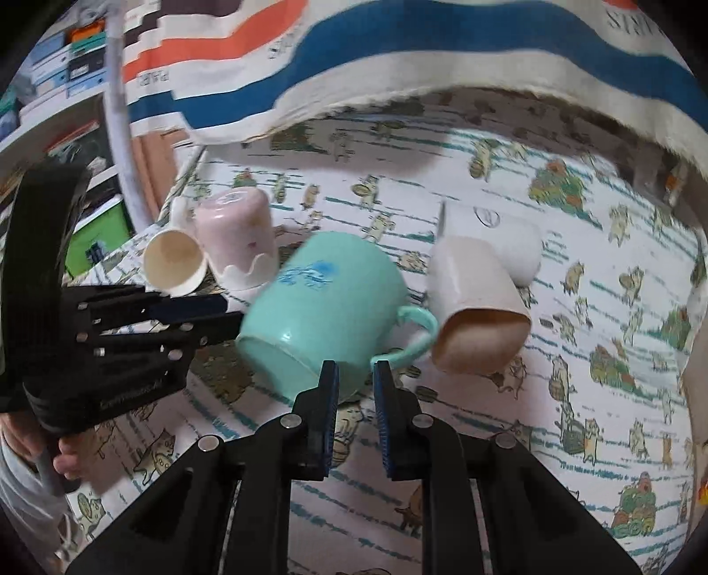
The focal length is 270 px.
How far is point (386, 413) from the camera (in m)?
0.085
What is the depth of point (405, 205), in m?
0.344
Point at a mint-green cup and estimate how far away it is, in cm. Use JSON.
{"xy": [335, 302], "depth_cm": 14.1}
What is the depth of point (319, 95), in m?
0.219
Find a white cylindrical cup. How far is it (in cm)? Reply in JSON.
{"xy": [514, 238], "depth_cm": 22.7}
